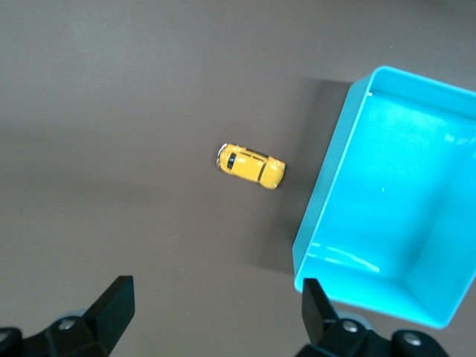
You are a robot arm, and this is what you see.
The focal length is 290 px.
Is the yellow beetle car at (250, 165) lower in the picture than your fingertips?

no

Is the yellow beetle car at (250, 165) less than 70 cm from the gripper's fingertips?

yes

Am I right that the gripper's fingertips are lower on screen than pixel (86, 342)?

no

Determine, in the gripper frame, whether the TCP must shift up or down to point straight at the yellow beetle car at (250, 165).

up

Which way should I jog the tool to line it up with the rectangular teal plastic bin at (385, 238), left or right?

right

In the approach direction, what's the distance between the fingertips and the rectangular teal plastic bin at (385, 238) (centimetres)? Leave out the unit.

32.4

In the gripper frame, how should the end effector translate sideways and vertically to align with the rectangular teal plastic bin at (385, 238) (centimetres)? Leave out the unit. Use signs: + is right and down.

(26.8, 8.1)

